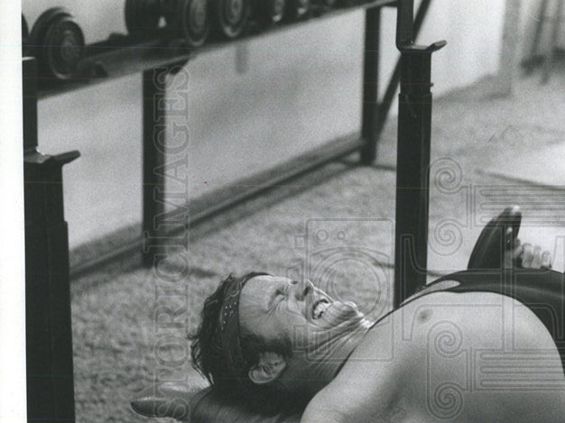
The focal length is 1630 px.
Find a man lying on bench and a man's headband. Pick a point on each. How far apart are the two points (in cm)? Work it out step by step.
Man lying on bench: pixel (523, 404), depth ≈ 281.3 cm
Man's headband: pixel (233, 325), depth ≈ 282.6 cm
Gap in the image plane ≈ 52.0 cm
Depth gap = 282.6 - 281.3 = 1.3 cm
Total distance = sqrt(gap in the image plane^2 + depth gap^2) = sqrt(52.0^2 + 1.3^2) = 52.0 cm
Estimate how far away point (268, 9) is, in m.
3.918
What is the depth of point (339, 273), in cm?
291.2
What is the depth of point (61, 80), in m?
3.195
